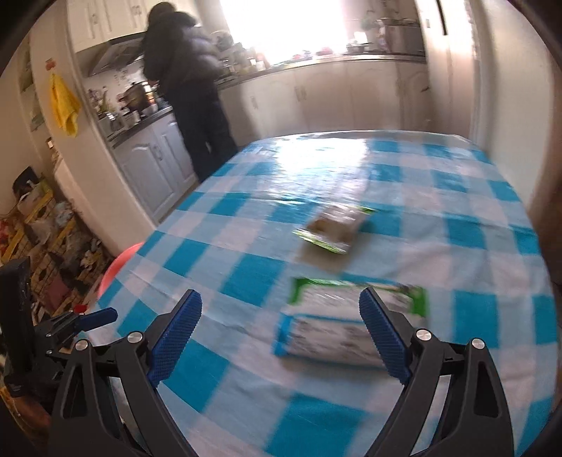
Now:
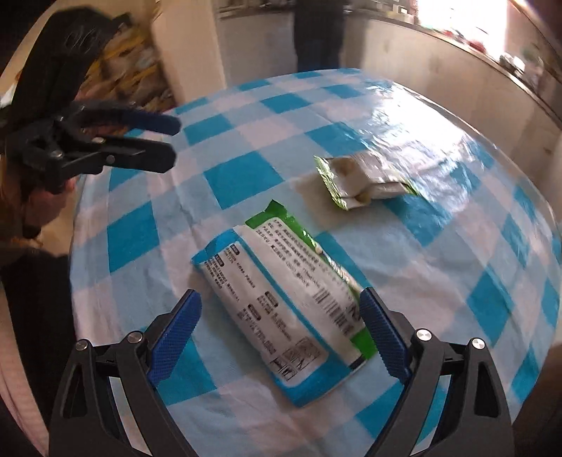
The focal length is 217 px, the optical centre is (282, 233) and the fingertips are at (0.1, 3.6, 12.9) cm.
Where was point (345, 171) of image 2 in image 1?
[321, 228]
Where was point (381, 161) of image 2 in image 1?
[338, 206]
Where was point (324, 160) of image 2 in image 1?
[302, 230]
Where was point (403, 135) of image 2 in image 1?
[330, 176]
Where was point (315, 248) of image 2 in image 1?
[350, 286]
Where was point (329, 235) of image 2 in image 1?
[347, 274]
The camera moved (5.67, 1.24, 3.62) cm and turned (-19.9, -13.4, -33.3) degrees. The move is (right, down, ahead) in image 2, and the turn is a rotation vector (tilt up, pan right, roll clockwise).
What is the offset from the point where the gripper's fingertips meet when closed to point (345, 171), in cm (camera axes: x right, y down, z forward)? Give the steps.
Match in image 1: (321, 228)
Lens distortion: small
Without the rotation = (321, 228) rotated by (19.9, 13.4, 33.3) degrees = (397, 192)
Disparity in x = 397 - 345 = 52 px
Pixels from centre = 397 - 282 = 115 px
Depth = (focal length × move right - pixels from centre × move ahead) / disparity = (217 × 5.67 - 115 × 3.62) / 52 = (1230.39 - 416.3) / 52 = 814.09 / 52 = 15.7 cm
Right of the camera ≈ 4.8 cm
Down from the camera ≈ -4.8 cm
From the fingertips = (right, down, depth) - fingertips = (4.8, -4.8, 15.7) - (0.1, 3.6, 12.9) = (4.7, -8.4, 2.8) cm
Is that point where the fingertips would close? no
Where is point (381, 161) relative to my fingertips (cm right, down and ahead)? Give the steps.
Match in image 1: (338, 206)
Lens distortion: too large to triangulate
Estimated depth ≈ 16.0 cm
Right of the camera ≈ 8.2 cm
Down from the camera ≈ -5.9 cm
From the fingertips = (right, down, depth) - fingertips = (8.2, -5.9, 16.0) - (0.1, 3.6, 12.9) = (8.1, -9.5, 3.1) cm
Is that point where the fingertips would close? no
